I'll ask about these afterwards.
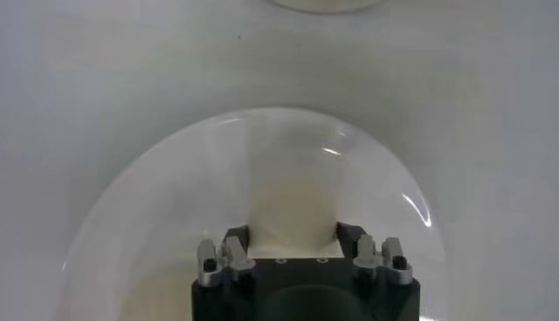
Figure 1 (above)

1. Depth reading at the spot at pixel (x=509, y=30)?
Approx. 30.5 cm
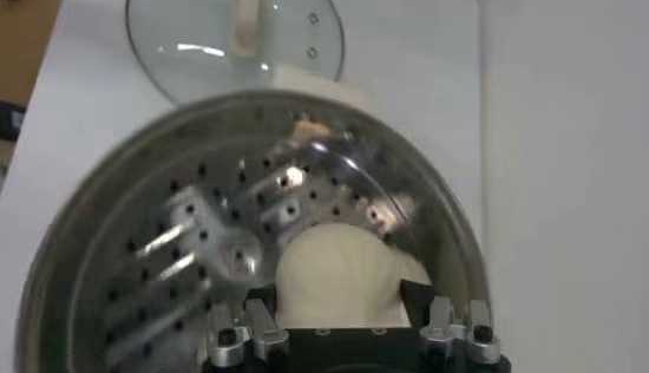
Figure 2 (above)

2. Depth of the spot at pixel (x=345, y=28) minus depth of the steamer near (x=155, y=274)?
Approx. 30.0 cm
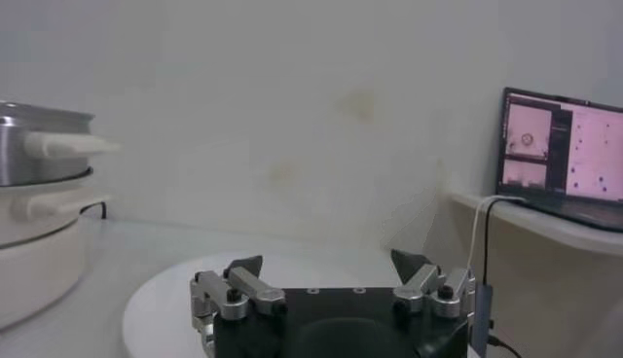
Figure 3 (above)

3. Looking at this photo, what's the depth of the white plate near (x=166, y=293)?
Approx. 39.6 cm
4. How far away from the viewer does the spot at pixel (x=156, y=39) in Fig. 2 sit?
Approx. 49.2 cm
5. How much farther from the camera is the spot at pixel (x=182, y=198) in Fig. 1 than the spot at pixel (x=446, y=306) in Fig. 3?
7.6 cm
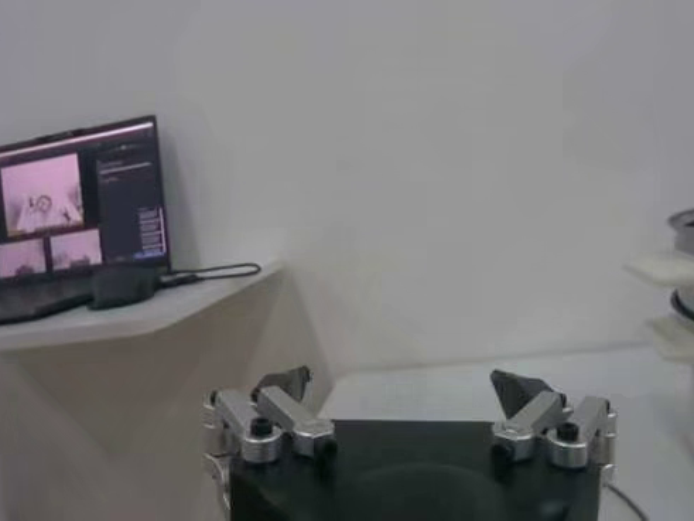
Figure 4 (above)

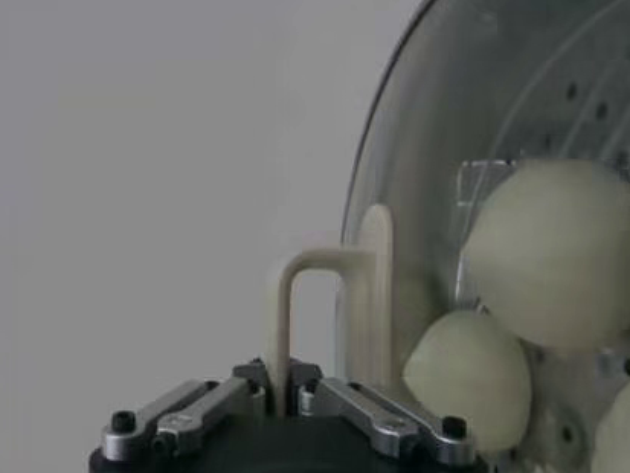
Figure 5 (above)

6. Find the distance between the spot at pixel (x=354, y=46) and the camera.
Approx. 53.4 cm
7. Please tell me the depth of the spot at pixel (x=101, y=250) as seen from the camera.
Approx. 48.8 cm
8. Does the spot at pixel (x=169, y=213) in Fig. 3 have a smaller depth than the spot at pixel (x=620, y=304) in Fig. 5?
No
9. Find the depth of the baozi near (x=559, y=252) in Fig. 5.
Approx. 19.2 cm
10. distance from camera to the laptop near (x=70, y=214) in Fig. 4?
Approx. 82.1 cm
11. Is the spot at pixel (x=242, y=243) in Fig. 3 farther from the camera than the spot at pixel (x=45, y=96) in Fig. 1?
Yes
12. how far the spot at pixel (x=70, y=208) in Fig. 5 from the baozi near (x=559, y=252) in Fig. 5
Approx. 44.5 cm
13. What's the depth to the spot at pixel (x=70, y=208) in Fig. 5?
Approx. 48.3 cm
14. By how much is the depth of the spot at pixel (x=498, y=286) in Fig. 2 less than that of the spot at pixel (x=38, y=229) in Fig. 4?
29.4 cm
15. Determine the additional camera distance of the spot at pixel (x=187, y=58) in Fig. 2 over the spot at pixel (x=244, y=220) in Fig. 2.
Approx. 18.0 cm
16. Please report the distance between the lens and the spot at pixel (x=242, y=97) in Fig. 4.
Approx. 75.6 cm
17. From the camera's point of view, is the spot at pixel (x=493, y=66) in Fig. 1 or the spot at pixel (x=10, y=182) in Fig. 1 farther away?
The spot at pixel (x=493, y=66) in Fig. 1
